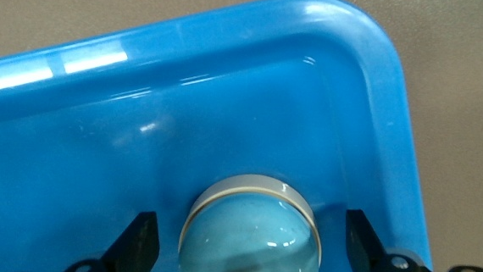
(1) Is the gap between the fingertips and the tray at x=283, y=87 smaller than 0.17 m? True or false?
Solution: true
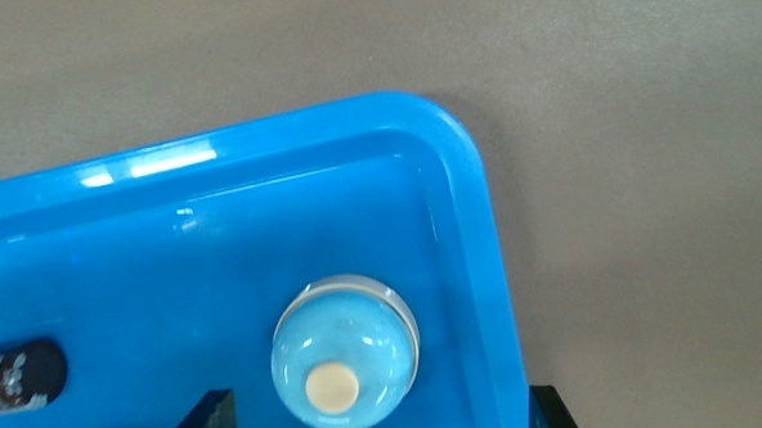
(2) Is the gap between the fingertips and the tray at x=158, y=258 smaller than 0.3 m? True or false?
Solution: true
